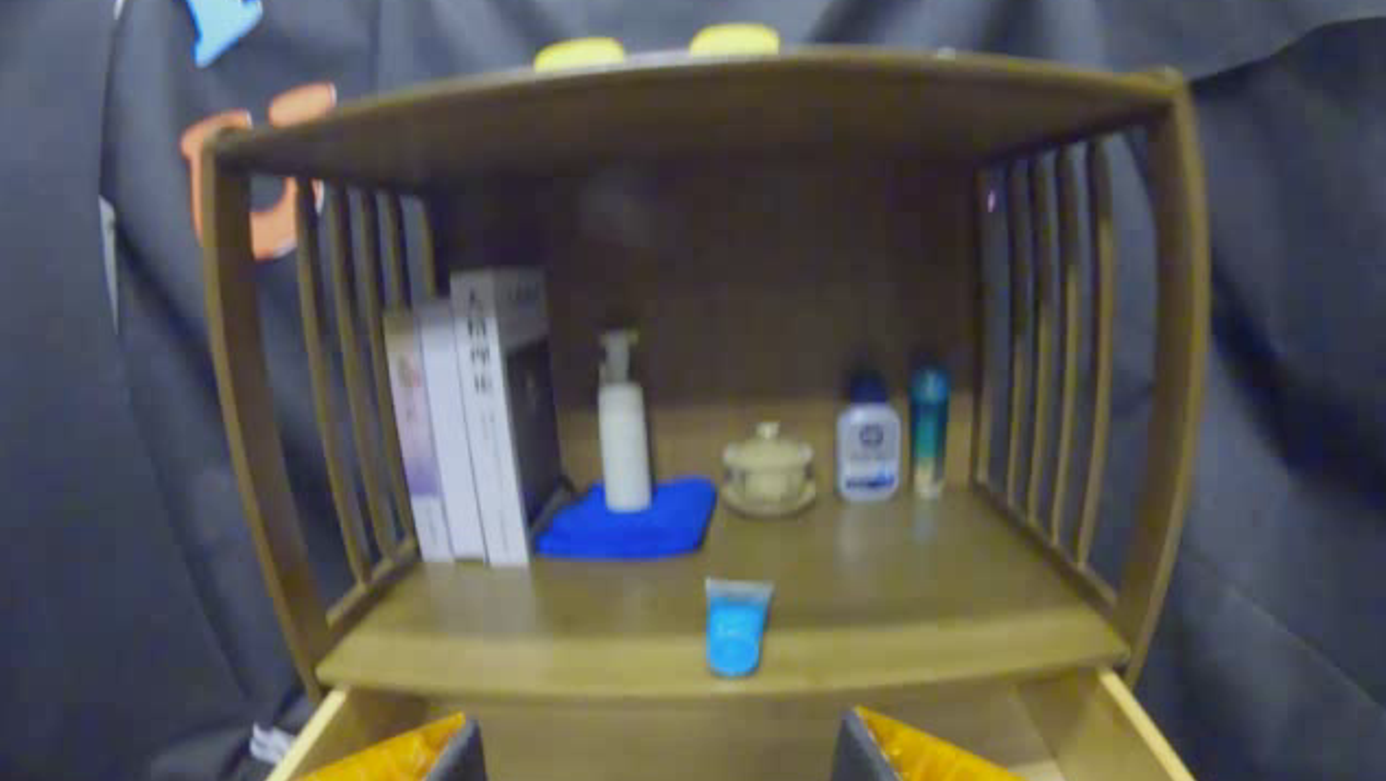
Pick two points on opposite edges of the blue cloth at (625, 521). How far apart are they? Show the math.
Real size ~ 15.0 cm
Edge pixels: (543, 529), (711, 514)
Size in pixels = sqrt((711 - 543)**2 + (529 - 514)**2) = 169 px
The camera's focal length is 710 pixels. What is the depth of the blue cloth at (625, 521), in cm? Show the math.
Depth = focal length * real size / size in pixels = 710 * 15.0 / 169 = 63.0 cm
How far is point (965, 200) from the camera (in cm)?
59.2
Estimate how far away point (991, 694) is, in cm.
48.2
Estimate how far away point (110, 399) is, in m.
0.96
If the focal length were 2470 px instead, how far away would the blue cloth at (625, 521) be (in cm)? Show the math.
Depth = focal length * real size / size in pixels = 2470 * 15.0 / 169 = 219.2 cm
